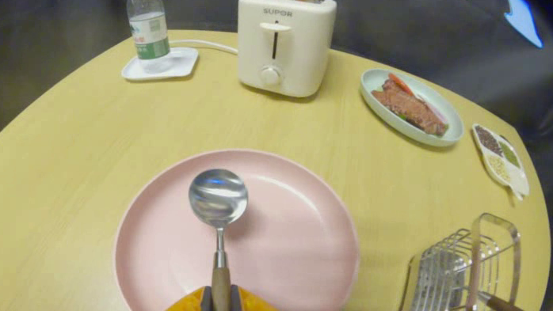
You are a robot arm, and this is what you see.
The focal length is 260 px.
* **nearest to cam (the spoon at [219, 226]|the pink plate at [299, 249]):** the spoon
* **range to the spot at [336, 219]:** 9.0 inches
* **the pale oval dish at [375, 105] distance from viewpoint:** 14.8 inches
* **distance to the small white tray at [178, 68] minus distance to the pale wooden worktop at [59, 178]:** 7.8 inches
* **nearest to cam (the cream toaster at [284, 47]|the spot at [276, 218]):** the spot at [276, 218]
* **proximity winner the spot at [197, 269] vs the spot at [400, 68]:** the spot at [197, 269]
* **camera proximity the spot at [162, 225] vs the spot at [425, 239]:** the spot at [162, 225]
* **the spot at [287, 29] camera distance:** 11.5 inches
